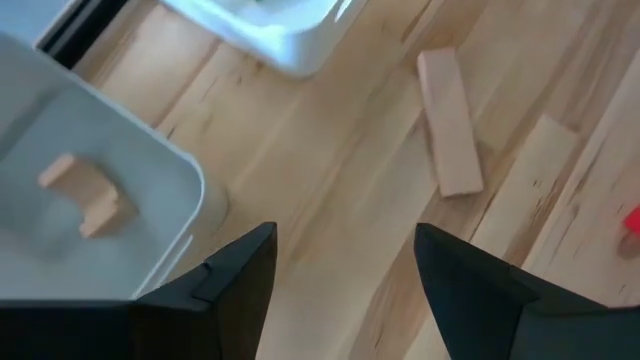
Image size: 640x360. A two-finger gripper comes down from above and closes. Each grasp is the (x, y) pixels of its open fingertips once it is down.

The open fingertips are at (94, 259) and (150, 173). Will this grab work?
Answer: No

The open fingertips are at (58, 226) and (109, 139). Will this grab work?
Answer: Yes

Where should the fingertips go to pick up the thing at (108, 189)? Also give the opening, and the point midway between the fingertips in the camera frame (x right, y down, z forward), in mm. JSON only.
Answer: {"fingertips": [[84, 149], [99, 250]], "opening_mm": 82, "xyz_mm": [-179, 12, 250]}

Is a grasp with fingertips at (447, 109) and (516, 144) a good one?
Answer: No

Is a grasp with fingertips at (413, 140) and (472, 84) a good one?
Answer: Yes

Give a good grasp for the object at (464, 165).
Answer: [[414, 126], [476, 119]]

